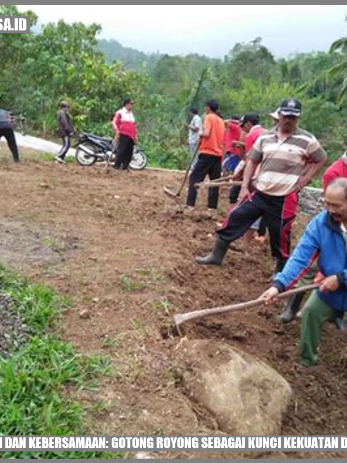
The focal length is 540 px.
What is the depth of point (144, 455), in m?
2.523
